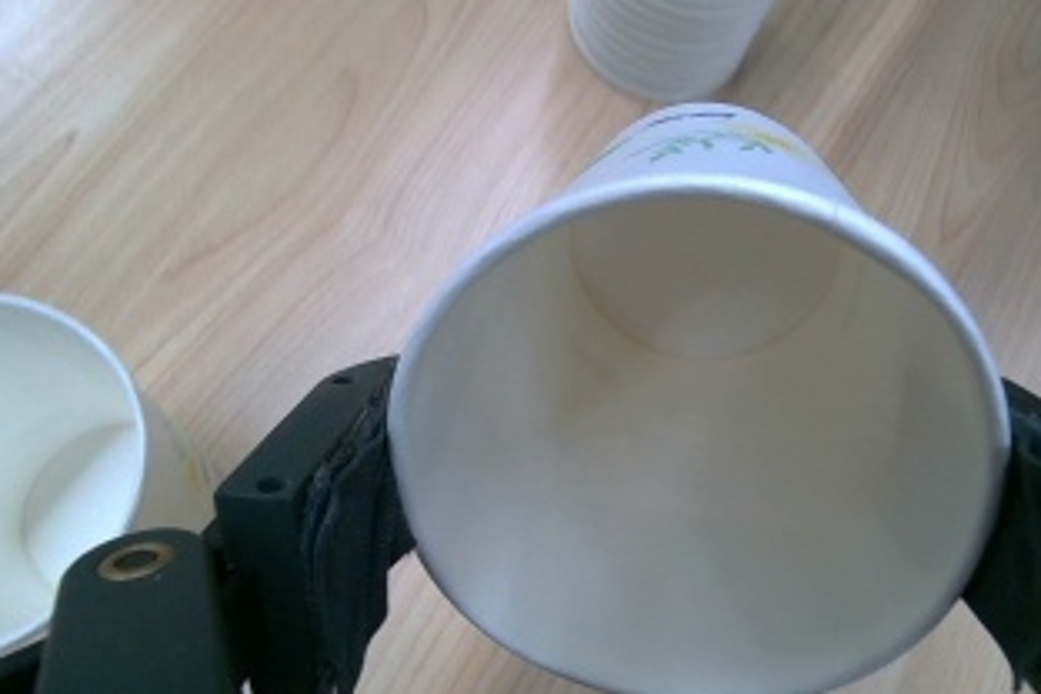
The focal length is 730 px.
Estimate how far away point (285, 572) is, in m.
0.07
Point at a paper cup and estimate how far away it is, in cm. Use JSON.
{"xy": [699, 412], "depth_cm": 13.3}
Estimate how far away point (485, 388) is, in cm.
10.0
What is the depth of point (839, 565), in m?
0.09
